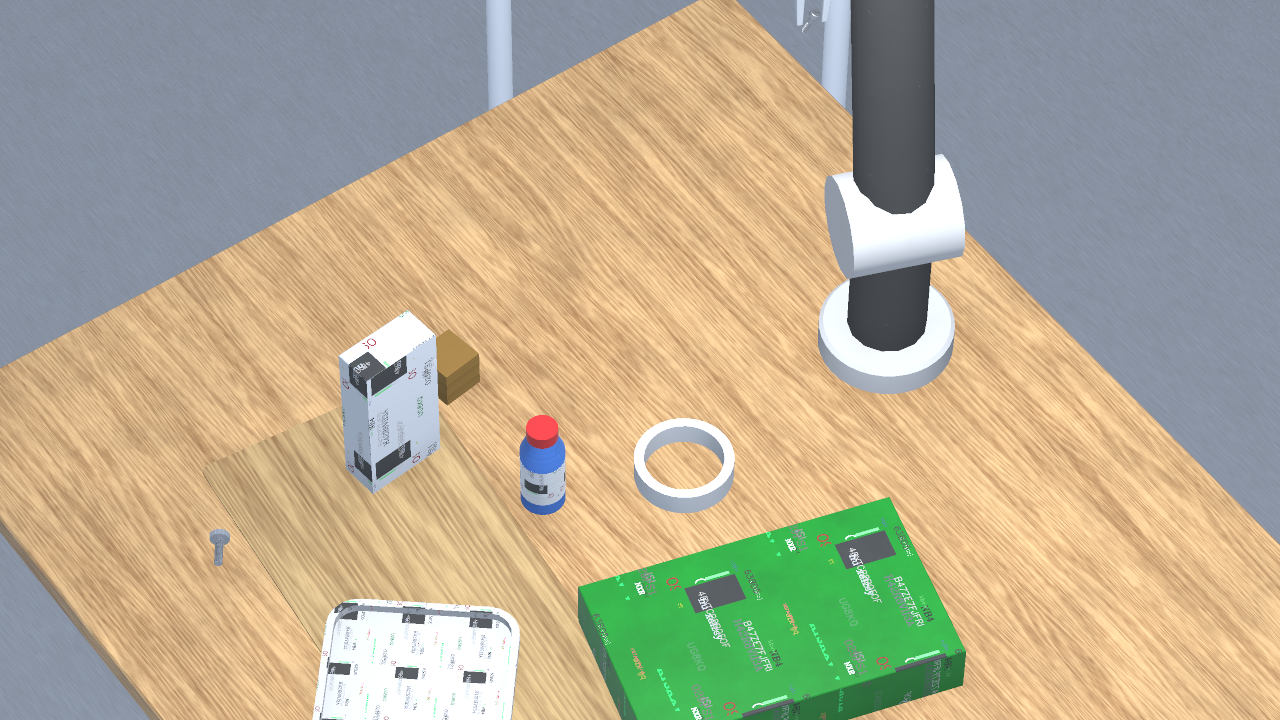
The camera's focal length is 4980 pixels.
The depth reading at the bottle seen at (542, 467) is 4.6 m.
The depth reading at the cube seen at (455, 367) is 4.7 m.
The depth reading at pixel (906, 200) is 4.6 m.
